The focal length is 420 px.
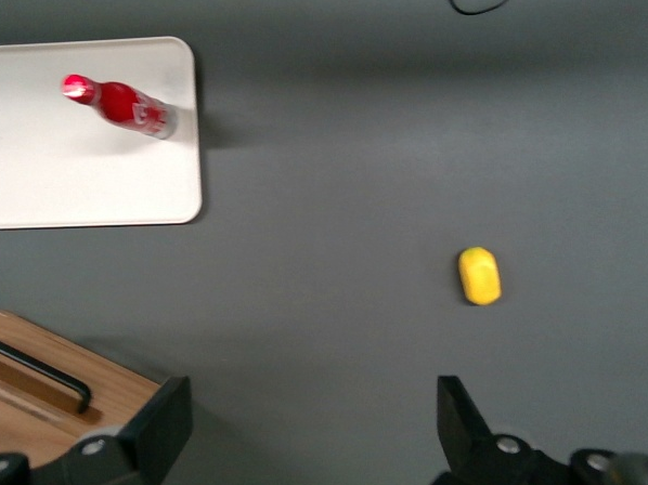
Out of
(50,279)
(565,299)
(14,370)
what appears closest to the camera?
(14,370)

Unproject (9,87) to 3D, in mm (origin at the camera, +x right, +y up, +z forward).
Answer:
(-470, 233, 631)

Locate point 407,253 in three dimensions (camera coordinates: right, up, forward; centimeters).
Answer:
(12.2, -1.7, 60.5)

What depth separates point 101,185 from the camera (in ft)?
2.075

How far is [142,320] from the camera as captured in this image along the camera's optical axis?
2.121ft

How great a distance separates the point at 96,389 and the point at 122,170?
314 millimetres

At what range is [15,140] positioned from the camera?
63.8cm

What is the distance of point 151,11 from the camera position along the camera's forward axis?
603 mm

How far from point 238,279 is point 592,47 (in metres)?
0.599

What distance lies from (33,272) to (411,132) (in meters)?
0.613

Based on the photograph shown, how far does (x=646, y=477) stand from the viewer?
90 millimetres

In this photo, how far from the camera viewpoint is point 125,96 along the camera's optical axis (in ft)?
1.609

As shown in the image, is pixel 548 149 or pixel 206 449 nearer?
pixel 548 149

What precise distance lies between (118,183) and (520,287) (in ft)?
2.012

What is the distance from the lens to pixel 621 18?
553mm

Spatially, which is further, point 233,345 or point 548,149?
point 233,345

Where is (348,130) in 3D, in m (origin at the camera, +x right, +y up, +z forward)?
(0.035, 0.160, 0.596)

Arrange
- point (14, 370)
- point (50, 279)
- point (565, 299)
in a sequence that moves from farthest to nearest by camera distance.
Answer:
point (50, 279) → point (565, 299) → point (14, 370)

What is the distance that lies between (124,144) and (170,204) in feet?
0.369

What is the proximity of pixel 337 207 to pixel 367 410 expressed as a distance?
0.312 meters

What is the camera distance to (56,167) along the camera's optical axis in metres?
0.636

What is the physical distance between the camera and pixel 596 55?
56.0 centimetres
